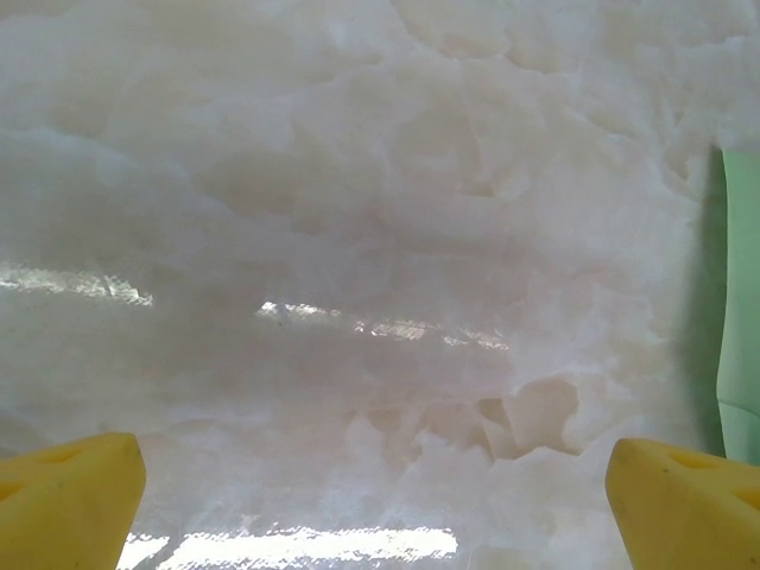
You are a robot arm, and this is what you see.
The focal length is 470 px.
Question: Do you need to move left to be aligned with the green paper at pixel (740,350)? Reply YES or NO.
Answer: NO.

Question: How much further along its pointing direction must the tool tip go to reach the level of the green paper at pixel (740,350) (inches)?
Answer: 3.5 in.

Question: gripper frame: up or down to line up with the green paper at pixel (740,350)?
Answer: Down.

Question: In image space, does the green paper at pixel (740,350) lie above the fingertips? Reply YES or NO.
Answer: YES.

